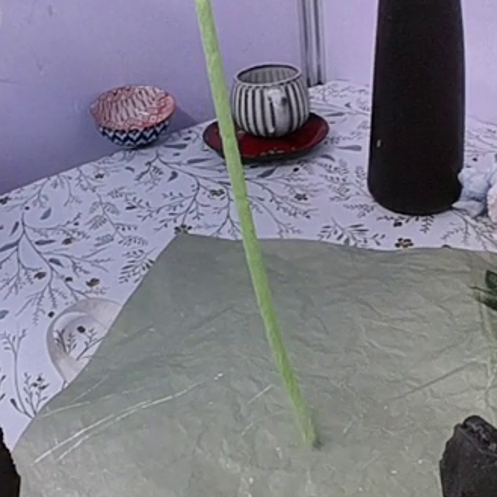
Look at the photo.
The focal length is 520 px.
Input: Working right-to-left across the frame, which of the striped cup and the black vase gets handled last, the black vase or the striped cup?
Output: The striped cup.
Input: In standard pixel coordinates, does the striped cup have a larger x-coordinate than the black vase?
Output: No.
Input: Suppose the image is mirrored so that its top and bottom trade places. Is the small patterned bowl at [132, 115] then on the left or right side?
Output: Left.
